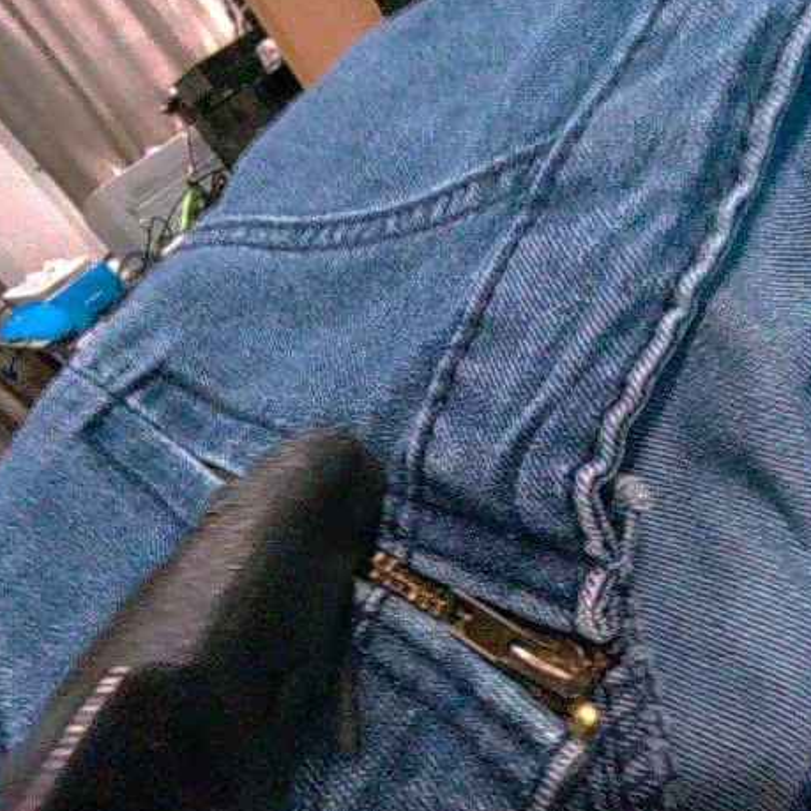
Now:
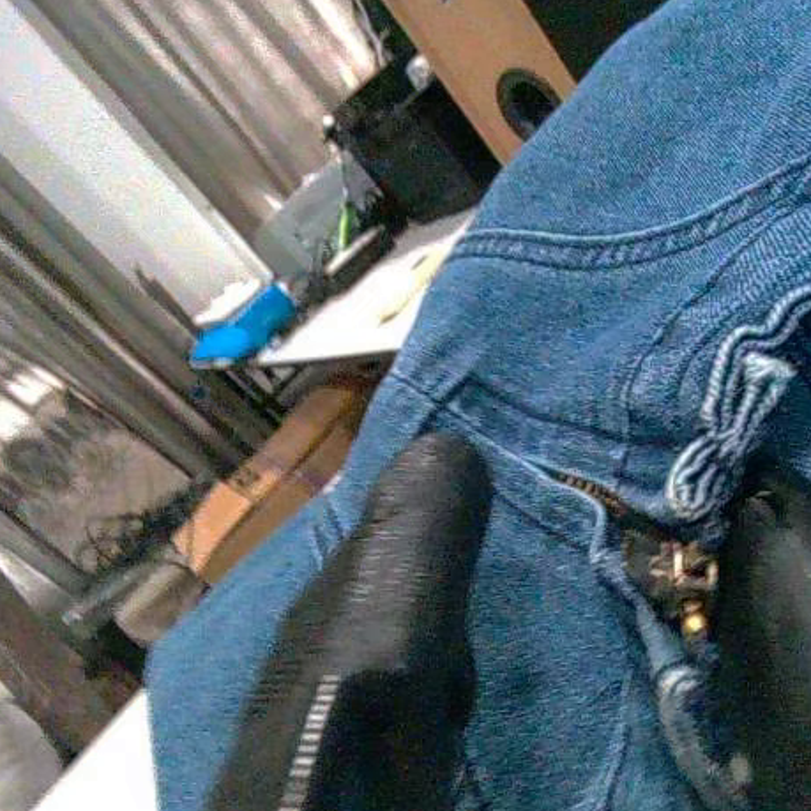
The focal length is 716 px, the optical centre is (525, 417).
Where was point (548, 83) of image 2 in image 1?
hidden
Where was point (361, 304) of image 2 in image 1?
hidden
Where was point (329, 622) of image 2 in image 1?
on the gripper
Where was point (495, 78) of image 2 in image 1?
hidden
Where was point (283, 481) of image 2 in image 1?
hidden
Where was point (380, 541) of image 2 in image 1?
on the gripper
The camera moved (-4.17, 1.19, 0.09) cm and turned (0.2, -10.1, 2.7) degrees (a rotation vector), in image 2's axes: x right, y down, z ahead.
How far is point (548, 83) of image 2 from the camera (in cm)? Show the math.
Match in image 1: hidden, so can't triangulate
Depth by eye ≈ 83.9 cm
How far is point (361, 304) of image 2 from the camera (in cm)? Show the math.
Match in image 1: hidden, so can't triangulate
Depth by eye ≈ 101.2 cm
